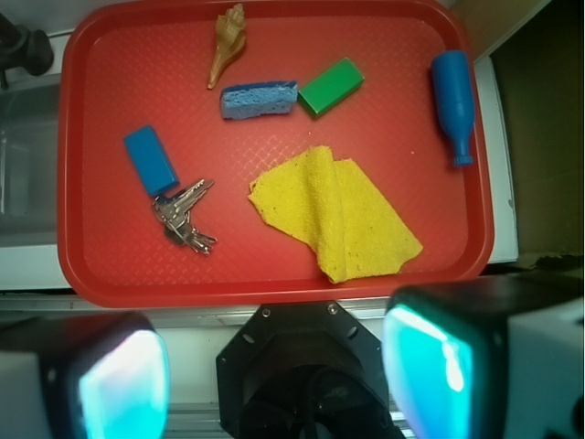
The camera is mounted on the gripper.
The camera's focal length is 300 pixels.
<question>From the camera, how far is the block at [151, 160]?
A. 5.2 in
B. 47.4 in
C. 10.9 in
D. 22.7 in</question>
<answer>C. 10.9 in</answer>
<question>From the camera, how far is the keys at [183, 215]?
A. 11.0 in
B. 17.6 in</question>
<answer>A. 11.0 in</answer>
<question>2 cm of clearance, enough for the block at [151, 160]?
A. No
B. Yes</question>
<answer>A. No</answer>
